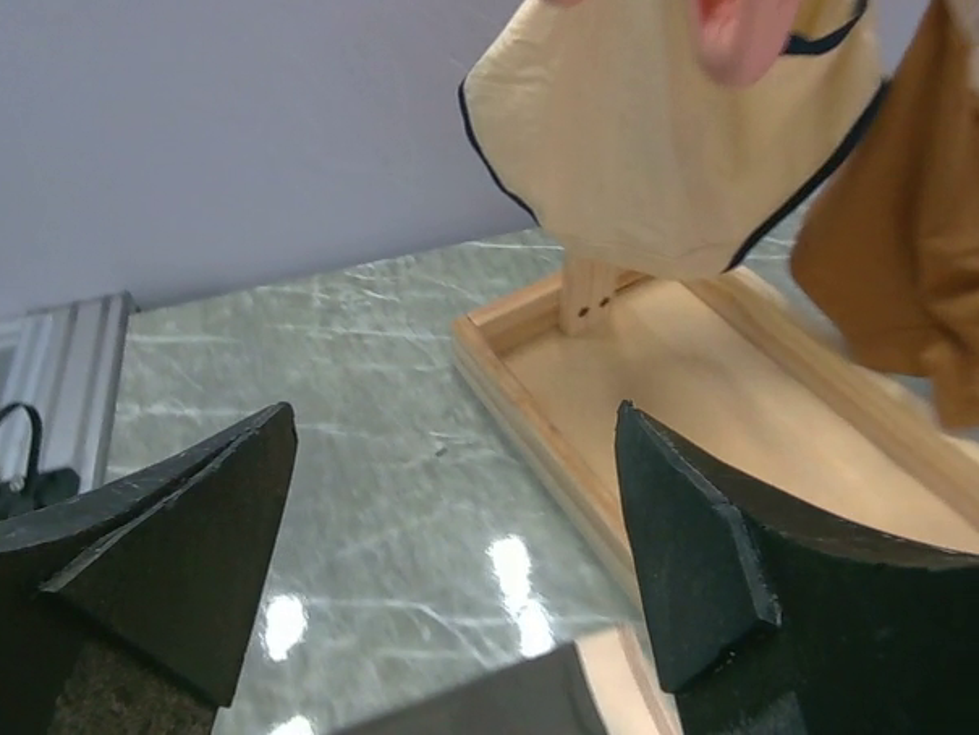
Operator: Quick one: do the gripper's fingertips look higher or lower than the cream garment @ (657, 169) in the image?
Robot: Lower.
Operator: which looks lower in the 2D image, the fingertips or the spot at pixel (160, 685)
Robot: The spot at pixel (160, 685).
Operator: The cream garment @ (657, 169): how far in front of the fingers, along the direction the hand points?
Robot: 24.1 cm.
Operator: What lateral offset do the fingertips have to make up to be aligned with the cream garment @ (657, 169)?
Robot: Right by 11.3 cm.
